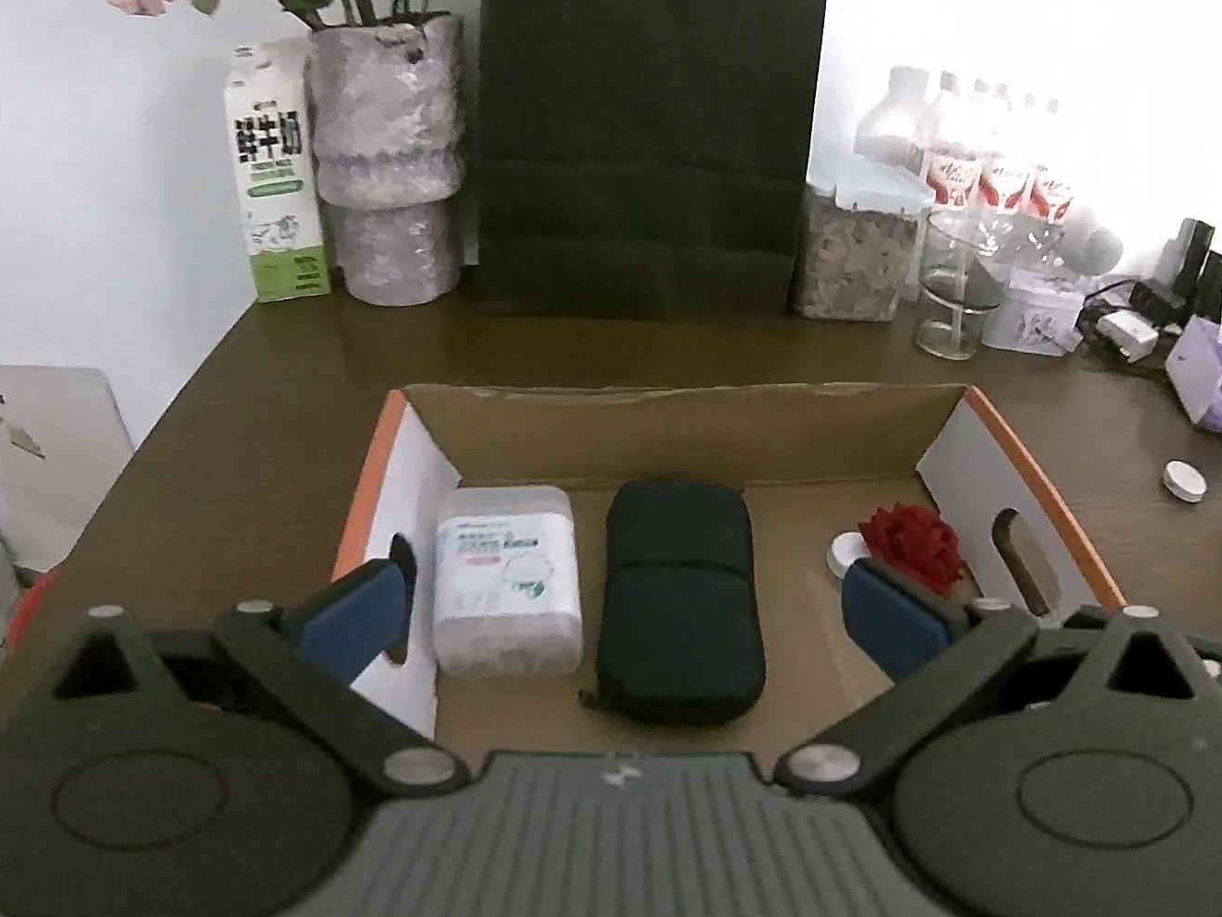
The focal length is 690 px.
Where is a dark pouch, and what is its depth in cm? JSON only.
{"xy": [677, 657], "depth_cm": 27.4}
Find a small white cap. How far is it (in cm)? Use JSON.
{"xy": [1185, 483], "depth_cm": 40.1}
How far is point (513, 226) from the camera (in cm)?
53.1
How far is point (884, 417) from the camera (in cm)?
38.6
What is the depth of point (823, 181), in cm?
52.6
